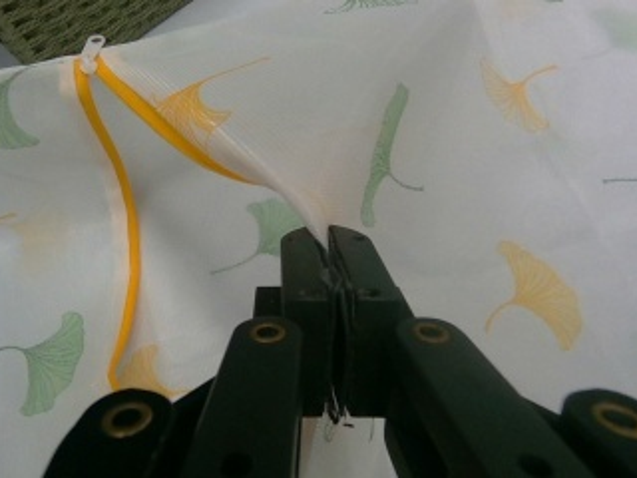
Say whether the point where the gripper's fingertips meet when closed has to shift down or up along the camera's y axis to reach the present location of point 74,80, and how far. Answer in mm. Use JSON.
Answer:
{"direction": "up", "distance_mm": 83}

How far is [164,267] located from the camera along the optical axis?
24.4 centimetres

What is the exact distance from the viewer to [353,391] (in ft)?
0.26

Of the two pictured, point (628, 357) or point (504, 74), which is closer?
point (628, 357)

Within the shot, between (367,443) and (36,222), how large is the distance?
9.19 inches

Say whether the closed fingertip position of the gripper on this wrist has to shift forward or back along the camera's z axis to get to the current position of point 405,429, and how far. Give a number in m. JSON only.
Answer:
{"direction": "back", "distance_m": 0.042}

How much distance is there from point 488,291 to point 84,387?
219 mm

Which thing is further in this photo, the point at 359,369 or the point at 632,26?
the point at 632,26

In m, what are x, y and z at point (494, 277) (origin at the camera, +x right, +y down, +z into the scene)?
(0.094, 0.021, 0.239)

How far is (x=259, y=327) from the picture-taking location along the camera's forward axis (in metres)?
0.07

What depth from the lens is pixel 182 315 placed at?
0.765ft

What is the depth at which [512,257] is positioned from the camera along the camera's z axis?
0.799 ft

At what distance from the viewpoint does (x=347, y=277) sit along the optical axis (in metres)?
0.09

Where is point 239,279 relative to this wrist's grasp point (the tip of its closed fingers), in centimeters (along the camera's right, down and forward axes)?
(-4.5, 1.6, 12.8)

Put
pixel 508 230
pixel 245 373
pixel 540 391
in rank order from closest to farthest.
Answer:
pixel 245 373, pixel 540 391, pixel 508 230

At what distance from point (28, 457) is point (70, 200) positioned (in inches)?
5.61

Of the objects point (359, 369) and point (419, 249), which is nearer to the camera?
point (359, 369)

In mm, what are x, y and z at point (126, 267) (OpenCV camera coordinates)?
(-112, 17, 245)

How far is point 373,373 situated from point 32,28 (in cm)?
34.3

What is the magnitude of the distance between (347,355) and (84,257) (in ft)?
0.73

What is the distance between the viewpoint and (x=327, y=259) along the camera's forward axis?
9.9 cm

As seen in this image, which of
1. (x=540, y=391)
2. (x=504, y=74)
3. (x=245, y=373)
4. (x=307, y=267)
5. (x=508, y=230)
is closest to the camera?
(x=245, y=373)

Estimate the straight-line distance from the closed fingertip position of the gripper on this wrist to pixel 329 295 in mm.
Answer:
29

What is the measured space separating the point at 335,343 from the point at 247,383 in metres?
0.03

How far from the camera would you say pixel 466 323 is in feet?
0.75

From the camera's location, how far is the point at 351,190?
25.6 centimetres

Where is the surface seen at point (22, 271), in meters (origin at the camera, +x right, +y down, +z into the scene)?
(-0.178, 0.020, 0.246)
